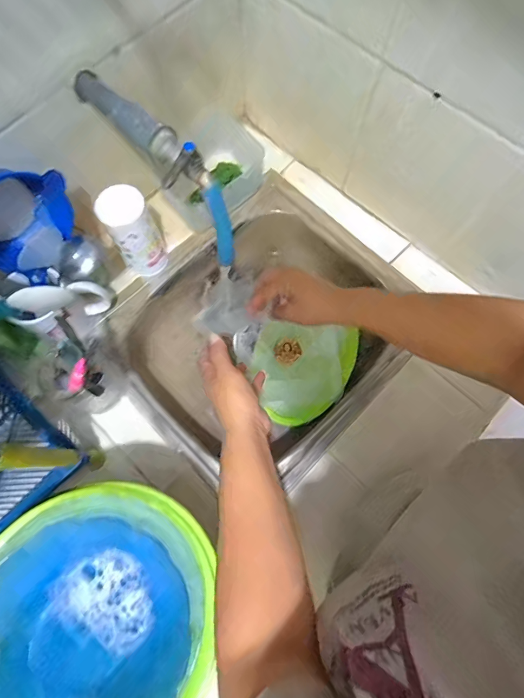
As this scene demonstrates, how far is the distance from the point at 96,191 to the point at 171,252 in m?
0.139

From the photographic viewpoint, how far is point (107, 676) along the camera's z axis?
31.5 cm

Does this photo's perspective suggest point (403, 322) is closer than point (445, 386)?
Yes

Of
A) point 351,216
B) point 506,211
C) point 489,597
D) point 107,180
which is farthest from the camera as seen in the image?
point 351,216

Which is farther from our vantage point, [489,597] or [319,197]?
[319,197]

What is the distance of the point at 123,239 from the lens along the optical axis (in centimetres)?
50.7

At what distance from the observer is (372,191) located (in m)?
0.609

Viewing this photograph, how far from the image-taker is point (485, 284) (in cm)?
58.1

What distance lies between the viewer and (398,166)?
540 millimetres

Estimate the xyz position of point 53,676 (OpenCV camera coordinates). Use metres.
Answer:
(-0.172, 0.271, 0.313)

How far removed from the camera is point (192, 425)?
2.001 feet

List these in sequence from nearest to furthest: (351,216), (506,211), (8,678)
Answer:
(8,678)
(506,211)
(351,216)

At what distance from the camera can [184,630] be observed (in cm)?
32.4

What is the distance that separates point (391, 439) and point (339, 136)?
0.460 meters

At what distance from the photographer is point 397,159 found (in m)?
0.533

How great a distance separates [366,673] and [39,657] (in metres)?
0.277

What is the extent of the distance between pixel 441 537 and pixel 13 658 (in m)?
0.358

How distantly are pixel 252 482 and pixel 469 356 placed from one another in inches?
9.92

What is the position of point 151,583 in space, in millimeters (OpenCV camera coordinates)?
(-100, 212, 342)

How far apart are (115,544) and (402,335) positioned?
0.358 metres

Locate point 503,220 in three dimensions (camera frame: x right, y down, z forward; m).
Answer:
(0.310, -0.165, 0.485)

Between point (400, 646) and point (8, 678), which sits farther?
point (8, 678)

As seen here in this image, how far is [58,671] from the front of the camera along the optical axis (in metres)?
0.315
